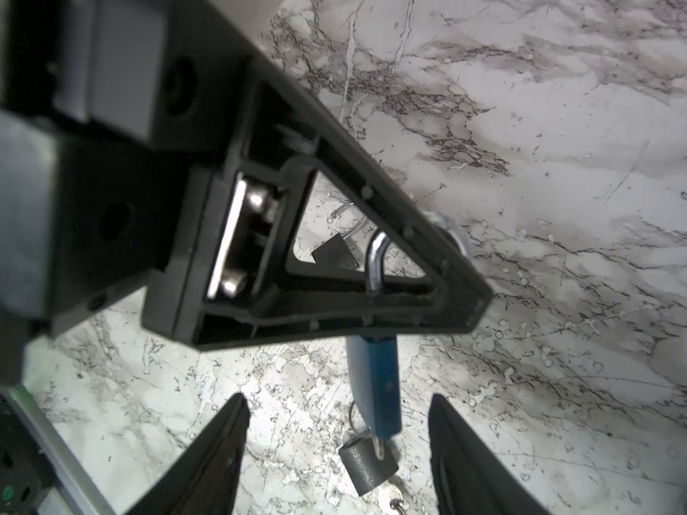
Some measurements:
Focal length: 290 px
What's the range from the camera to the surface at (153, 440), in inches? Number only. 9.5
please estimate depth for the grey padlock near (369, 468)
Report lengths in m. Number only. 0.194
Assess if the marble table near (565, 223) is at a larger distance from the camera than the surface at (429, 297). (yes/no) Yes
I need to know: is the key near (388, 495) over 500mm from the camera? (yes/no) No
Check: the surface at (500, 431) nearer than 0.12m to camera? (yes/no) No
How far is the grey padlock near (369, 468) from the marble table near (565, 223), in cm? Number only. 21.2
